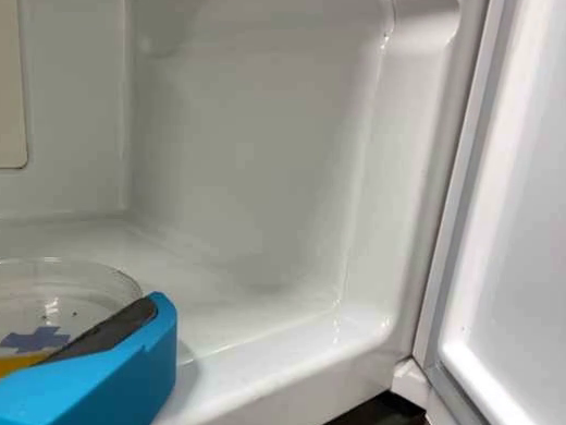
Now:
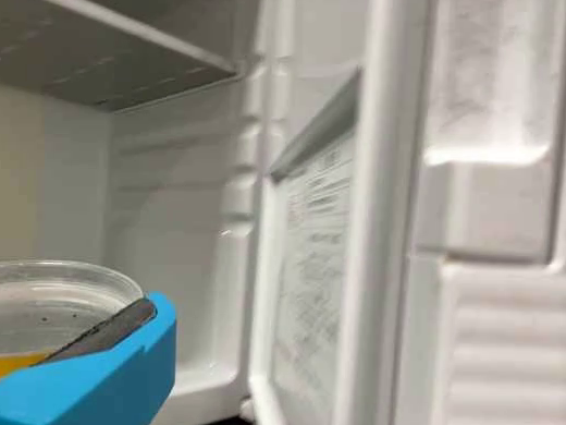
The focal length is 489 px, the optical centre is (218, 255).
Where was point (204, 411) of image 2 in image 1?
[340, 396]
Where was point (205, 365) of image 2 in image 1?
[325, 303]
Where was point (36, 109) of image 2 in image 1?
out of view
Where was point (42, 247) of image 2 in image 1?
[35, 95]
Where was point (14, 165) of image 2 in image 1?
out of view
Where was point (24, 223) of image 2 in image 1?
out of view
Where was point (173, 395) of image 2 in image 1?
[295, 380]
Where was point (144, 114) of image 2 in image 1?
out of view
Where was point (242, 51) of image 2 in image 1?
out of view
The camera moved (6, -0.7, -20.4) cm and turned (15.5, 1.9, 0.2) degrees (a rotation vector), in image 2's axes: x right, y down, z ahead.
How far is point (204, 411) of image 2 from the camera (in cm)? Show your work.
In image 1: (340, 396)
Lens distortion: small
Without the rotation = (340, 396) rotated by (-15.5, -1.9, -0.2) degrees = (338, 553)
Disparity in y = 553 - 411 = 142 px
Pixels from centre = 553 - 255 = 298 px
Depth = (focal length × move down - pixels from centre × move ahead) / disparity = (489 × (-0.7) - 298 × (-20.4)) / 142 = (-342.3 - (-6079.2)) / 142 = 5736.9 / 142 = 40.4 cm
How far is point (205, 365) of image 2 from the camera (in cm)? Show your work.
In image 1: (325, 303)
Lens distortion: small
Without the rotation = (325, 303) rotated by (-15.5, -1.9, -0.2) degrees = (315, 443)
Disparity in x = 315 - 205 = 110 px
Pixels from centre = 315 - 218 = 97 px
Depth = (focal length × move right - pixels from centre × move ahead) / disparity = (489 × 6 - 97 × (-20.4)) / 110 = (2934 - (-1978.8)) / 110 = 4912.8 / 110 = 44.7 cm
